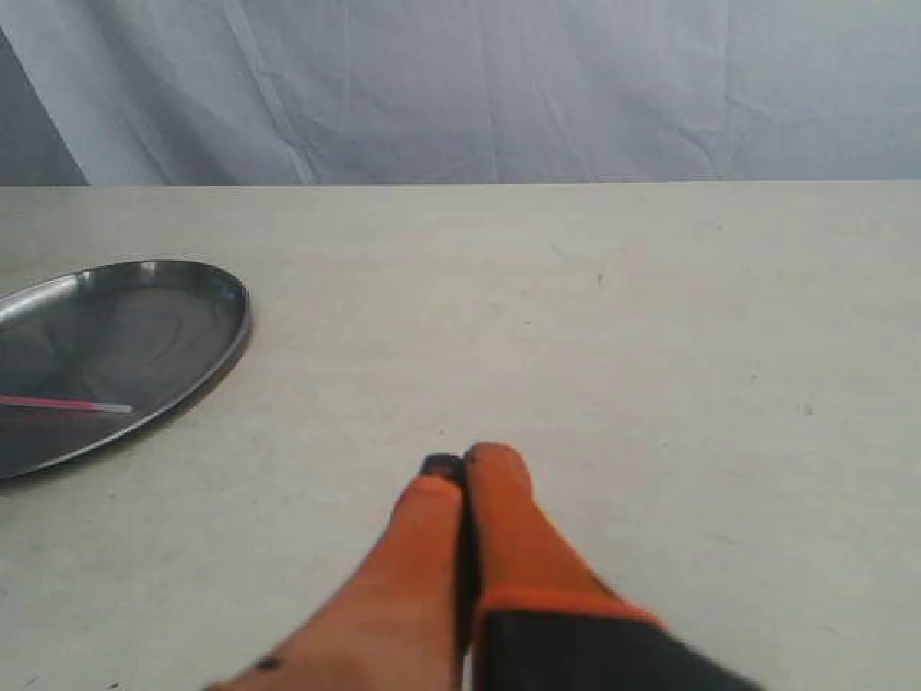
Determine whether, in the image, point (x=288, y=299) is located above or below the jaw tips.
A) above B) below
A

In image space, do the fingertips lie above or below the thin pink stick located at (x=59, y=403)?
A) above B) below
B

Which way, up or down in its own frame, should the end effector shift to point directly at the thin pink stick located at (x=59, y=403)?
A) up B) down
B

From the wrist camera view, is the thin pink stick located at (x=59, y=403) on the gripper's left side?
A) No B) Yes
B

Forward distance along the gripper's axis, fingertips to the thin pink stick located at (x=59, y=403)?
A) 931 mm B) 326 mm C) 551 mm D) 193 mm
B

